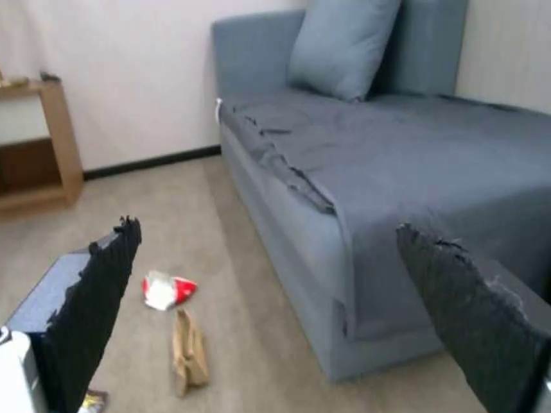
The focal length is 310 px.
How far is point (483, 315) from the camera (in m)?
0.082
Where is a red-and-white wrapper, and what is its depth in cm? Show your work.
Position in the image: (164, 290)
Edges: (142, 286), (187, 298)
Size in pixels = √((187 - 142)² + (298 - 286)²) = 47 px
True size ≈ 14.1 cm
Distance = focal length · true size / size in pixels = 310 · 14.1 / 47 = 93.0 cm
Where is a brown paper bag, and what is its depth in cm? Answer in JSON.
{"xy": [188, 338], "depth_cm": 75.5}
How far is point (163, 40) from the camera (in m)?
1.714
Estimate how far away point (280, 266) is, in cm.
90.6
